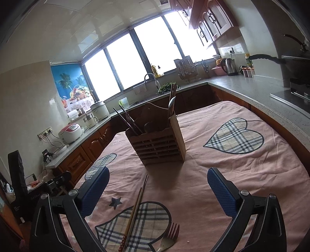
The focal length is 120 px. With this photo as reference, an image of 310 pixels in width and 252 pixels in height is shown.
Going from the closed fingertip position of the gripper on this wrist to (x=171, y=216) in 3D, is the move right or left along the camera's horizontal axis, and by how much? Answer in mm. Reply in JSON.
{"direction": "right", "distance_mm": 27}

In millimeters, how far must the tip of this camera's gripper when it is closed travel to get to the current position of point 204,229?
158

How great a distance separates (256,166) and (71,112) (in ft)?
7.205

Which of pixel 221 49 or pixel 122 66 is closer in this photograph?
pixel 221 49

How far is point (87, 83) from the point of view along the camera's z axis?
2.200 metres

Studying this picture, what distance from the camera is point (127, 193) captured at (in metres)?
0.304

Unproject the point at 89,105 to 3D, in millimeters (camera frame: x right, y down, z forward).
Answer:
(-1427, -584, 2188)

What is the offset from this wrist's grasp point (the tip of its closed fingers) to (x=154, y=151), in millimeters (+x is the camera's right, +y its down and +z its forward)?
(-10, 20, 228)

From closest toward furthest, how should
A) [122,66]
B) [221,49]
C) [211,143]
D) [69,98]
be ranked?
1. [211,143]
2. [221,49]
3. [69,98]
4. [122,66]

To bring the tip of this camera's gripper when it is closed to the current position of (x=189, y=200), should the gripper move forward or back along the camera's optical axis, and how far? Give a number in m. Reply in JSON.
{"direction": "forward", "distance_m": 0.088}

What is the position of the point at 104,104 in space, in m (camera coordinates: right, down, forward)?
(-0.882, -0.481, 1.818)

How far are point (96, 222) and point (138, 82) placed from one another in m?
2.272

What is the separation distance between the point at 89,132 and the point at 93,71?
1.692 meters

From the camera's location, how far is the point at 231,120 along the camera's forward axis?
404mm

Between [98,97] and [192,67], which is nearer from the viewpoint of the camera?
[192,67]

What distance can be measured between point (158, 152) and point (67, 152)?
104.1 cm

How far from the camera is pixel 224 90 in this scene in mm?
750

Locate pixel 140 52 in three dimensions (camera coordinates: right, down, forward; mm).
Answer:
(-317, -1498, 1848)

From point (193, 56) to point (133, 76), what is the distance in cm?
117.8

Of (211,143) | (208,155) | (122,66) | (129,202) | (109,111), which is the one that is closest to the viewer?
(129,202)

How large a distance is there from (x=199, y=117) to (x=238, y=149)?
0.322m

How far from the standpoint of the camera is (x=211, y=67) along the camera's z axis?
149.9cm

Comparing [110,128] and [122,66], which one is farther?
[122,66]

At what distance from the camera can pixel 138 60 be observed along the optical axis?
6.348 ft

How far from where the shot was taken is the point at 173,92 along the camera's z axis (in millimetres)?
317

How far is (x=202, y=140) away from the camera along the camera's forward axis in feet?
1.301

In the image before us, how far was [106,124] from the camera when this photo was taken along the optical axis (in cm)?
158.2
